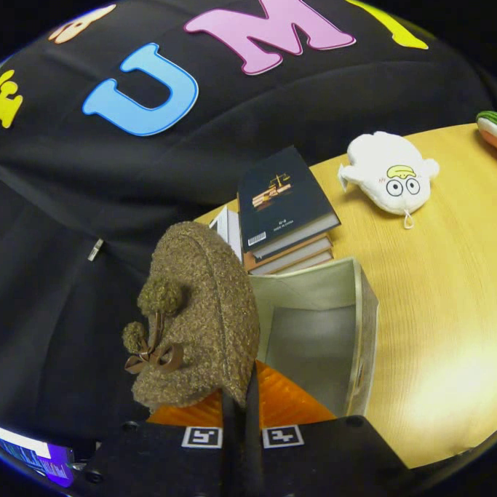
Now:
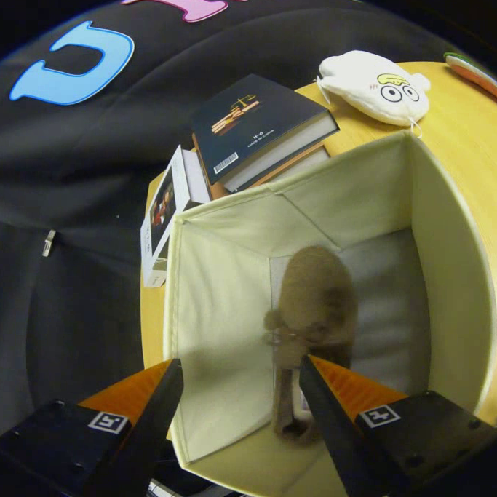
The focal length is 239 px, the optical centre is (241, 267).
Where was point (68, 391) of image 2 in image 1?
[79, 379]
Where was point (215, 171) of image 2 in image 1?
[248, 243]
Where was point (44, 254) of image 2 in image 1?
[89, 258]
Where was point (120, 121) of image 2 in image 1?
[180, 163]
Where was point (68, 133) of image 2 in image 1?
[133, 163]
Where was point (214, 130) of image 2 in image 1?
[253, 203]
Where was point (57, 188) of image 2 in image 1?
[114, 206]
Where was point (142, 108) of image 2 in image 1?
[200, 156]
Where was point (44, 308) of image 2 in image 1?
[78, 305]
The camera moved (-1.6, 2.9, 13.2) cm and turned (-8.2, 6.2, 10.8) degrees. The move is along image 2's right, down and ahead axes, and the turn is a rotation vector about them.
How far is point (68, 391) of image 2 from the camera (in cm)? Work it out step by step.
Match in image 1: (79, 379)
Lens distortion: too large to triangulate
Estimated depth ≈ 54.9 cm
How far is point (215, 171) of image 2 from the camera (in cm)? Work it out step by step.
Match in image 1: (248, 243)
Lens distortion: too large to triangulate
Estimated depth ≈ 27.5 cm
